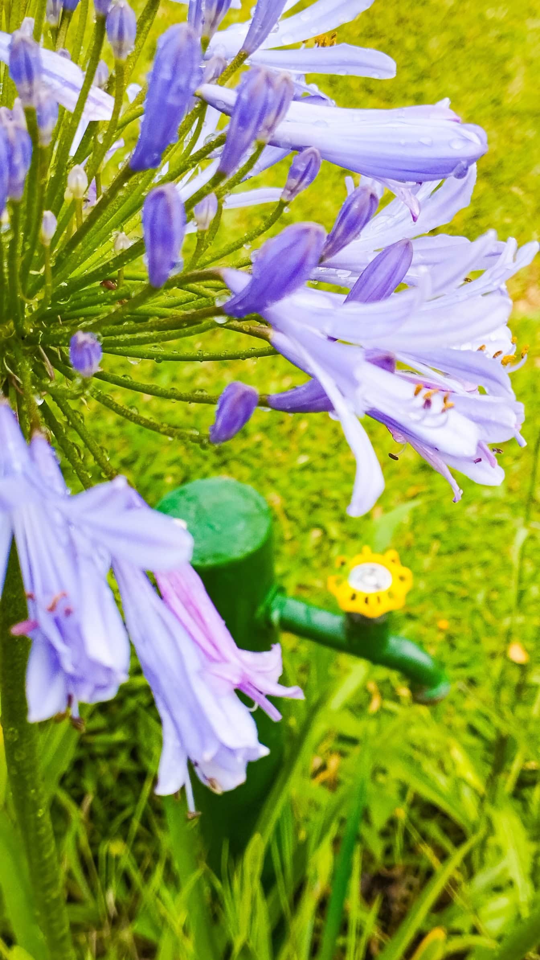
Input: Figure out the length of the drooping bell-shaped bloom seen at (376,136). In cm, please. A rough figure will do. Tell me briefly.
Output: 5 centimeters end to end.
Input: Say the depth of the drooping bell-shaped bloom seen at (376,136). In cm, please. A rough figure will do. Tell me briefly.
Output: About 22 centimeters.
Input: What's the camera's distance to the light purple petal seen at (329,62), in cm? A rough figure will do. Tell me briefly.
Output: 24 centimeters.
